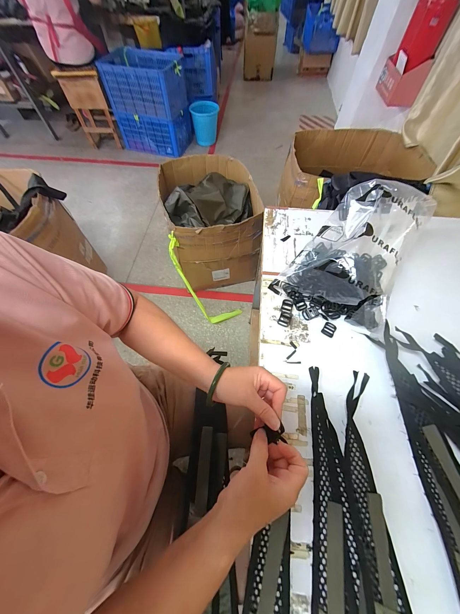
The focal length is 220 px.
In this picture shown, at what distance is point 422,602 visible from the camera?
30.2 cm

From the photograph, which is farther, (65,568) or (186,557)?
(186,557)

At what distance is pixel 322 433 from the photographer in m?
0.40

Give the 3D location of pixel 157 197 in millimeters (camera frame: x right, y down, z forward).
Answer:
(-567, -850, 1747)

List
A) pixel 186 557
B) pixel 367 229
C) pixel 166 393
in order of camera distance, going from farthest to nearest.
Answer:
pixel 166 393
pixel 367 229
pixel 186 557

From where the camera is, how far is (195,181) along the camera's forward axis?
1.34m

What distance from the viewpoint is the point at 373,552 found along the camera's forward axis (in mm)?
327

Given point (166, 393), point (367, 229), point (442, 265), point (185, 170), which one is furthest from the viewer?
point (185, 170)

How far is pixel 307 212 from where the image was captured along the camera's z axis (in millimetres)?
694

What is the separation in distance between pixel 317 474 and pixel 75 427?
37.3 cm

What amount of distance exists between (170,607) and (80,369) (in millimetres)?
248

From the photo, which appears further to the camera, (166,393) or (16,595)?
(166,393)

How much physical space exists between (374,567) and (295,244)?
0.63 meters

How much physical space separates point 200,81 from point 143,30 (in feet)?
1.58

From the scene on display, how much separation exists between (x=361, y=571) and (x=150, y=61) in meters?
2.76

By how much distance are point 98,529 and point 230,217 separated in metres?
1.15

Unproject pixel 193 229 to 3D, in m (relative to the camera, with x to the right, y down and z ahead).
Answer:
(-0.159, -0.338, 0.976)

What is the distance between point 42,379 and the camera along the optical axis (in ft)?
0.66

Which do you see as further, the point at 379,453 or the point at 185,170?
the point at 185,170

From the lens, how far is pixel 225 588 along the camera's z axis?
34.9cm

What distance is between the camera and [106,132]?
201.2 centimetres

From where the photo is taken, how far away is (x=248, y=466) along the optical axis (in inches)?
10.60

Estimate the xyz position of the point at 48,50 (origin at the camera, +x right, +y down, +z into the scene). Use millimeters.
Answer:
(-1258, -1778, 1562)
